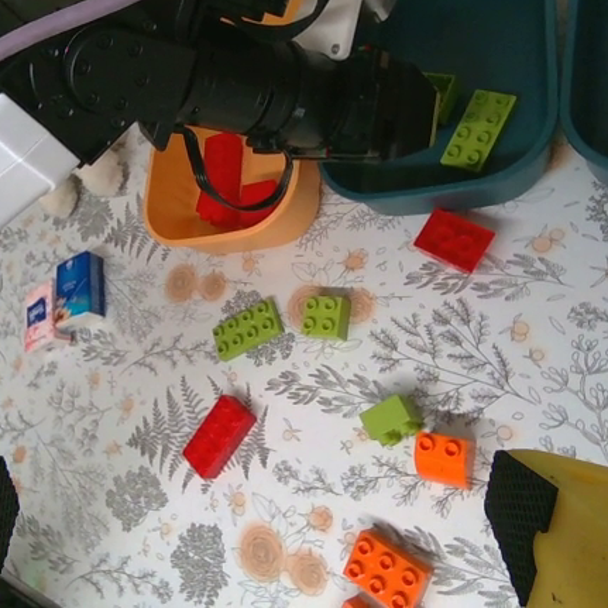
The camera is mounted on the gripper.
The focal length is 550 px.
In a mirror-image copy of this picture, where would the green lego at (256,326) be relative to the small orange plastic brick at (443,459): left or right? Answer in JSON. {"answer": "right"}
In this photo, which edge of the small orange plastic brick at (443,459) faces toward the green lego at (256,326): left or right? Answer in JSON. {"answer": "left"}
